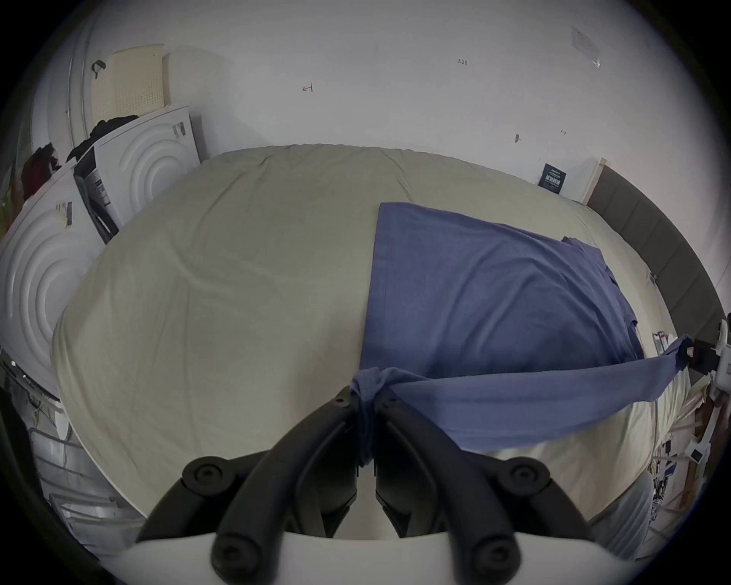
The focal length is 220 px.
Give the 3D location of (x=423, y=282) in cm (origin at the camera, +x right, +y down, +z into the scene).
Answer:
(7.4, -1.4, 27.2)

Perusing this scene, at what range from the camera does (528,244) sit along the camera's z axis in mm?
334

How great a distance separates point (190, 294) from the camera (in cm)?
23.7

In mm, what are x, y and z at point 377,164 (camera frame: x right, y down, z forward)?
(35, -383, 570)

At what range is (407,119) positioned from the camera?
0.73 m

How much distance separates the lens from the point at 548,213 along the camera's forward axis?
496 millimetres

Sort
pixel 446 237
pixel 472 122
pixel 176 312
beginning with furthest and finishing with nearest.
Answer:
pixel 472 122 > pixel 446 237 > pixel 176 312

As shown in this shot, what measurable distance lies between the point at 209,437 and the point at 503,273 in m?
0.42

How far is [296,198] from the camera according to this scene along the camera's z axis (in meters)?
0.40

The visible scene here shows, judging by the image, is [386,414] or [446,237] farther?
[446,237]

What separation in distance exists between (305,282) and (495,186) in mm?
669

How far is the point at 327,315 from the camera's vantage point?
0.23 meters

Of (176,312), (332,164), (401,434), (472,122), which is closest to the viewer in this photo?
(401,434)

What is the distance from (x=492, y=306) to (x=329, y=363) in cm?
21.2

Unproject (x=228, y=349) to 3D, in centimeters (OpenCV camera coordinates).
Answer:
(-14.8, 6.0, 19.9)

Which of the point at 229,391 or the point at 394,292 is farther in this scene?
the point at 394,292

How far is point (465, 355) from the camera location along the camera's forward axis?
0.21 m

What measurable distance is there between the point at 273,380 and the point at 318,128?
1.04m

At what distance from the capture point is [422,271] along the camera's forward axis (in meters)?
0.28

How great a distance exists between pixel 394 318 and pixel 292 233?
0.21 m

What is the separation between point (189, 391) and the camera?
0.537 ft

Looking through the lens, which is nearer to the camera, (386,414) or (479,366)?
(386,414)

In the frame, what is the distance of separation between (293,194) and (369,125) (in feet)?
2.17
